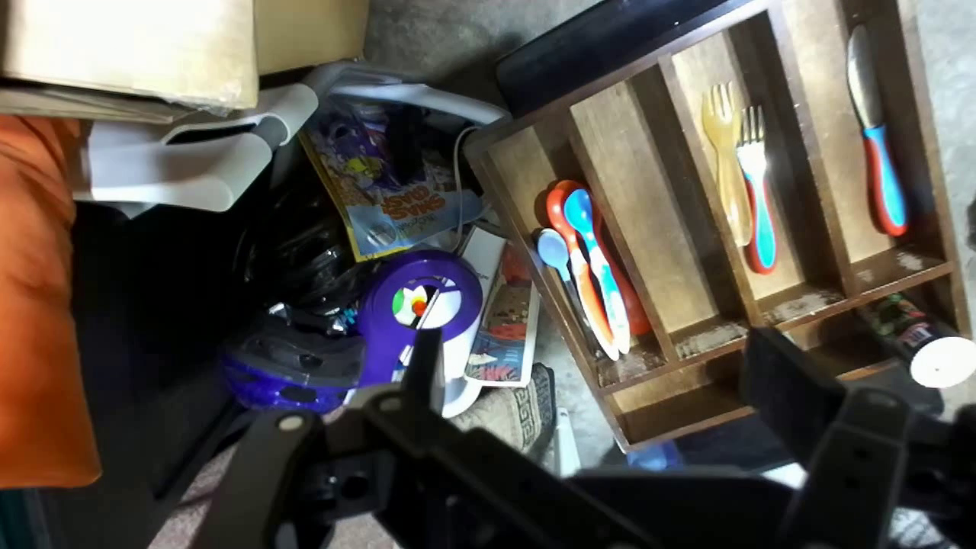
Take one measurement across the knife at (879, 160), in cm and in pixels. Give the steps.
True span ≈ 15.4 cm
Edge pixels: (851, 35), (896, 235)
Span in pixels = √((896 − 851)² + (235 − 35)²) = 205 px
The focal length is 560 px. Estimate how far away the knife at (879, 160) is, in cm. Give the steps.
Depth = focal length × true span ÷ span in pixels = 560 × 15.4 ÷ 205 = 42.1 cm
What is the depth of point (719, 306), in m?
0.479
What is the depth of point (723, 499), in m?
0.090
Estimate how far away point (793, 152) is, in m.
0.400
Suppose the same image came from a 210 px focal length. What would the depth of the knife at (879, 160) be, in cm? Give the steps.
Depth = focal length × true span ÷ span in pixels = 210 × 15.4 ÷ 205 = 15.8 cm
